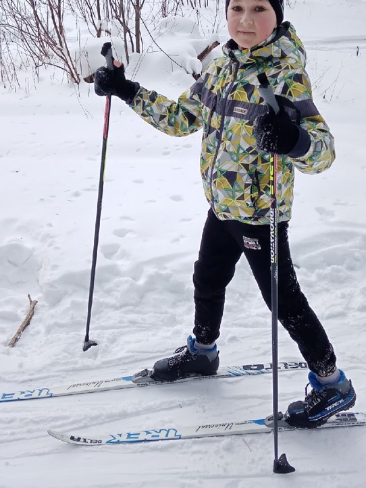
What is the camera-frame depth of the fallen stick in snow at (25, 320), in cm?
245.3
